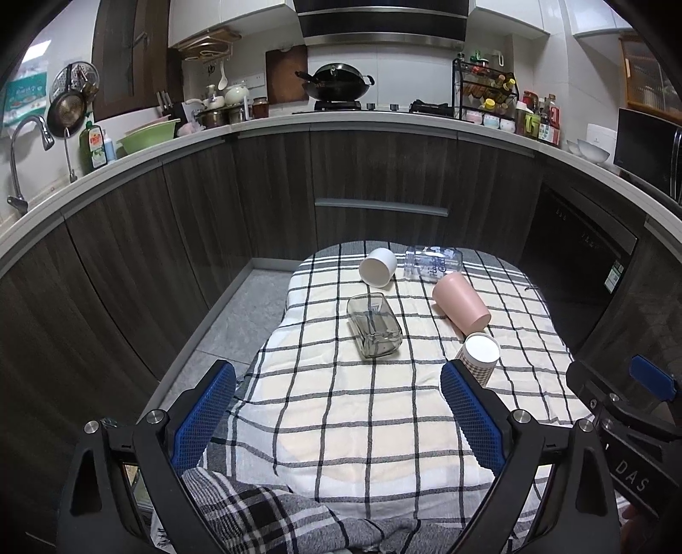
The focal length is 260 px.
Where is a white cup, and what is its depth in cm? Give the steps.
Position in the image: (377, 268)
Edges: (365, 282), (393, 254)
Apparent size = sqrt((393 - 365)**2 + (282 - 254)**2) = 40 px
Physical size ~ 8.3 cm
Depth = focal length * physical size / apparent size = 260 * 8.3 / 40 = 54.0 cm
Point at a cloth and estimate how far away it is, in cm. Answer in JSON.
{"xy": [361, 437], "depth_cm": 29.4}
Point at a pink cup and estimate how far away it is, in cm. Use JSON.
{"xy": [455, 297], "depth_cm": 42.9}
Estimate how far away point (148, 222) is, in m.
0.658
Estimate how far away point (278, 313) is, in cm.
120.5
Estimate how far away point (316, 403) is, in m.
0.336
